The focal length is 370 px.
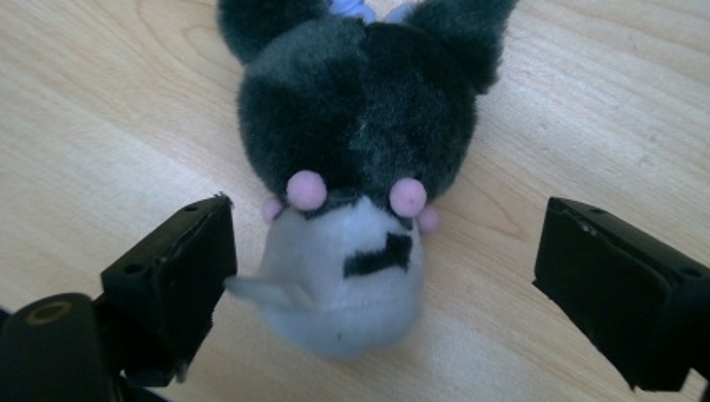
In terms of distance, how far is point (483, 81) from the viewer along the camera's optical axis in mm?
115

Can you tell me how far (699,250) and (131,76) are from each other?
23.1 centimetres

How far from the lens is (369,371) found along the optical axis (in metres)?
0.149

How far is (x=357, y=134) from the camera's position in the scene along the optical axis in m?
0.095

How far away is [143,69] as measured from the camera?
0.143 m

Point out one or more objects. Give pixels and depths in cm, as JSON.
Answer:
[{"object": "small plush toy", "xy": [352, 191], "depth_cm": 9.7}]

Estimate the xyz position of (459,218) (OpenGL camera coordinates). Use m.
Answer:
(0.041, -0.007, -0.142)

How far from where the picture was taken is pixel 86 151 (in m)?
0.147

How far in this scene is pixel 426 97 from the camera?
95 mm

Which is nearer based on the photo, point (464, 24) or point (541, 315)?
point (464, 24)

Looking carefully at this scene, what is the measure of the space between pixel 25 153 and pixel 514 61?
19.8 centimetres

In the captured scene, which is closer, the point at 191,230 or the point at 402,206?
the point at 191,230

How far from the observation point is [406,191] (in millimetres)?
96

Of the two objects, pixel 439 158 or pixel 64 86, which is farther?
pixel 64 86

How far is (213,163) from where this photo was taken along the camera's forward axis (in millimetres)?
145

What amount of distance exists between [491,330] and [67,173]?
183 mm

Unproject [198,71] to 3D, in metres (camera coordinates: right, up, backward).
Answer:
(-0.061, 0.051, -0.142)

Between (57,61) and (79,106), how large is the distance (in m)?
0.019
